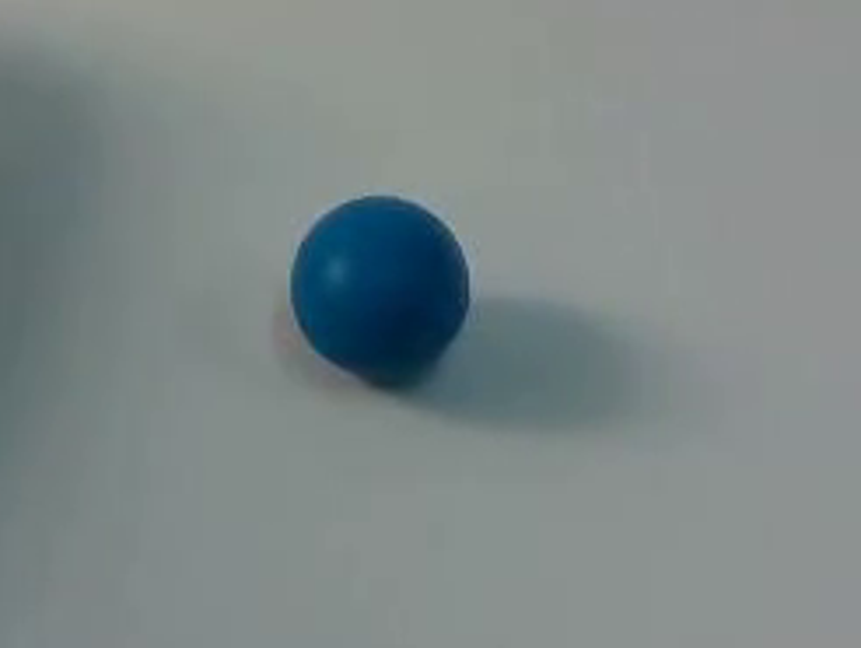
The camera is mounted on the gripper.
How far does the blue ball at (383, 288) lie from the point of view of this shot?
=> about 48.2 cm
Would the blue ball at (383, 288) go between two walls 2 cm apart?
=> no
